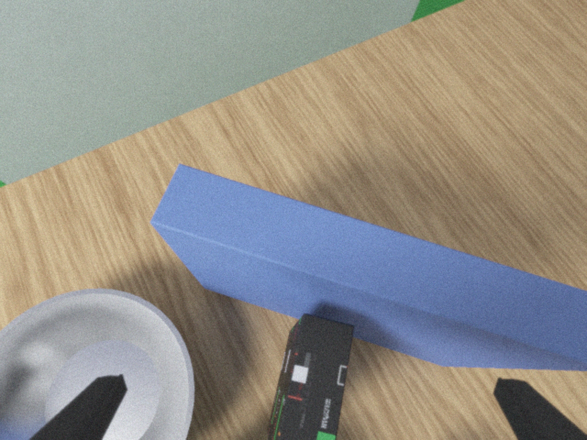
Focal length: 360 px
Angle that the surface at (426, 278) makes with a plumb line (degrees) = 90 deg
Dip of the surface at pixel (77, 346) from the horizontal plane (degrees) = 37 deg
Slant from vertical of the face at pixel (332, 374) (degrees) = 90 deg
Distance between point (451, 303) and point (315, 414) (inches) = 3 inches
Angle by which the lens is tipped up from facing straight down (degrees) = 22 deg
